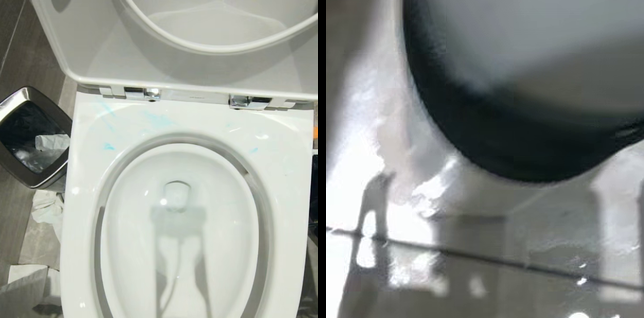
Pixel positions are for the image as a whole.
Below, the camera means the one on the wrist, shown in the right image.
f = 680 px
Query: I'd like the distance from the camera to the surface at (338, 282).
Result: 24.0 centimeters
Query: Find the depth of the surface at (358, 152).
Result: 24.7 centimeters
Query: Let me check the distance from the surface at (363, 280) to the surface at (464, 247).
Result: 3.8 centimeters
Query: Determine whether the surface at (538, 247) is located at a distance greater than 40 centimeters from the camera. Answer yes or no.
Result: no
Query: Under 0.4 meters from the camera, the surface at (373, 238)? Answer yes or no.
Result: yes
